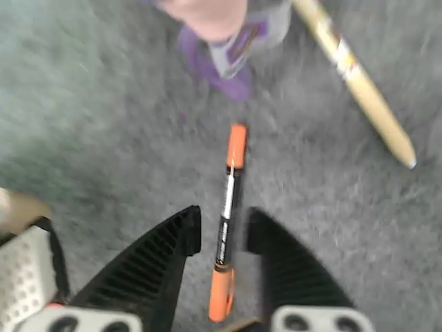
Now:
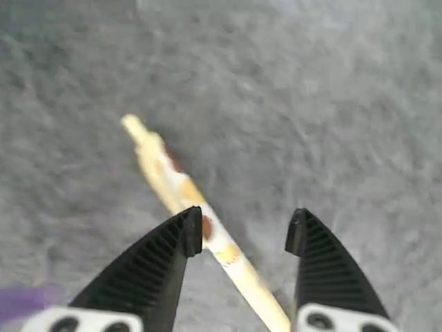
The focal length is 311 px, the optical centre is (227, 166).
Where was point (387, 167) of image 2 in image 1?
out of view
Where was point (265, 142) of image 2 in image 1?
out of view
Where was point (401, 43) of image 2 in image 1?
out of view
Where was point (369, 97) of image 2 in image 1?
out of view
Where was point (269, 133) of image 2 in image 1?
out of view
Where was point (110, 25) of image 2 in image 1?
out of view
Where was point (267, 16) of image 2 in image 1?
out of view
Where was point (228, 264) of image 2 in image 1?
[347, 72]
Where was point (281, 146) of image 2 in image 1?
out of view
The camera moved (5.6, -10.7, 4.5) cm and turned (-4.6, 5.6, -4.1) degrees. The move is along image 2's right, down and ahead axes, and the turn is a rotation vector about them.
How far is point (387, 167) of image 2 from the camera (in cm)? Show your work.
In image 1: out of view, so can't triangulate
Estimated depth ≈ 13.5 cm
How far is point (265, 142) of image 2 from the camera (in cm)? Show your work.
In image 1: out of view, so can't triangulate
Estimated depth ≈ 13.0 cm
